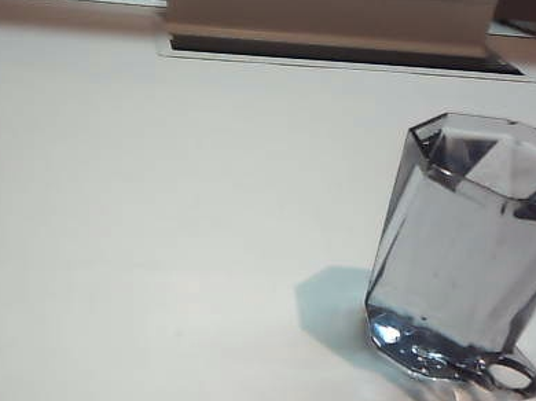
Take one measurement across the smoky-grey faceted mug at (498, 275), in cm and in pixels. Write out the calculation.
True size ≈ 11.5 cm
Edge pixels: (472, 382), (535, 129)
Size in pixels = √((535 - 472)² + (382 - 129)²) = 261 px
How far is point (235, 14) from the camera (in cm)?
67.3
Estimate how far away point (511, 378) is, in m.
0.261
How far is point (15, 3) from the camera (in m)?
0.668
